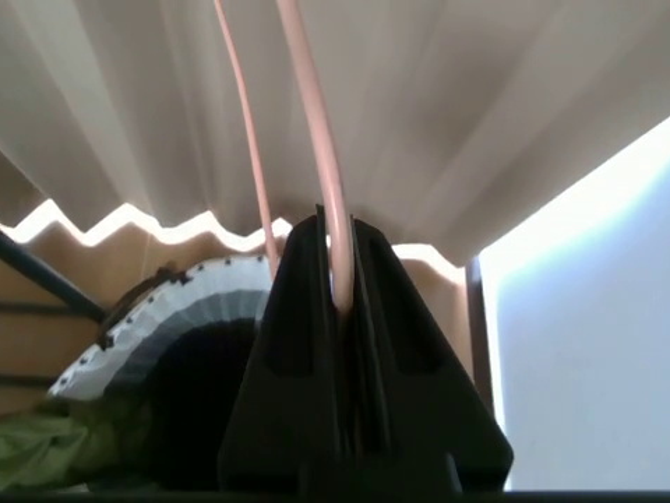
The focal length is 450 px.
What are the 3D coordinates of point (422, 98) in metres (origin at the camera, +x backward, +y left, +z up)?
(-0.697, -0.130, 0.230)

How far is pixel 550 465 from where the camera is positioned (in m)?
0.817

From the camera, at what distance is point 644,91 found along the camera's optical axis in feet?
1.900

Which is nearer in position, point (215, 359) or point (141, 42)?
point (141, 42)

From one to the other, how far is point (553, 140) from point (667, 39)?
205 millimetres

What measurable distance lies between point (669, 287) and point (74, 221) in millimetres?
1083

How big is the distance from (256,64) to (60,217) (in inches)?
26.94

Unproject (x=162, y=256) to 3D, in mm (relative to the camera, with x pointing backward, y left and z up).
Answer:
(-1015, 396, -12)

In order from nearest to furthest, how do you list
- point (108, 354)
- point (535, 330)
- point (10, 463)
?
point (10, 463) < point (108, 354) < point (535, 330)

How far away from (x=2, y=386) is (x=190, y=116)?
709 millimetres

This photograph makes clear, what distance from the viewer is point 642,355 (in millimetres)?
645

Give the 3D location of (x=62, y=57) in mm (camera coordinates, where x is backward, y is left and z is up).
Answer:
(-535, 338, 240)

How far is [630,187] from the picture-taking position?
0.679 m

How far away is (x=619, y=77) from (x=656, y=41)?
0.189 feet

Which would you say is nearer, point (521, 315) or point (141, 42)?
point (141, 42)

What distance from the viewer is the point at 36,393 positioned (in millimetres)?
895

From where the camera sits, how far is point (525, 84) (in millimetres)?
669

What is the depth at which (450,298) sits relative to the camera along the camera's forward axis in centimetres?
112.3

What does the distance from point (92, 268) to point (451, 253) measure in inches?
32.85

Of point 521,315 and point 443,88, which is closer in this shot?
point 443,88

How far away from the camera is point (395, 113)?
2.403ft

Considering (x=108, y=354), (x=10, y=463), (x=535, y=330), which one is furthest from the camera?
(x=535, y=330)

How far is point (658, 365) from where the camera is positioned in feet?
2.049
